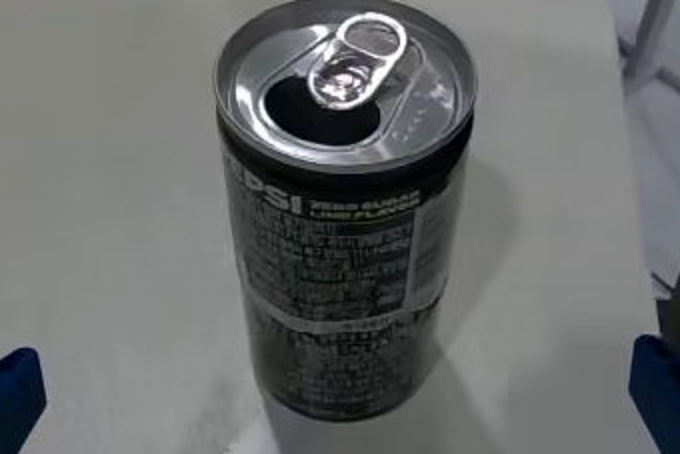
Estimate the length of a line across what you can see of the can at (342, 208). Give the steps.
Actual size ≈ 4.8 cm
Endpoints: (231, 208), (457, 208)
Size in the image = 457 - 231 = 226 px
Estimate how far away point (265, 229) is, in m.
0.16
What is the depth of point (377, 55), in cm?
16.1
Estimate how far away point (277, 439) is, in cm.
21.1
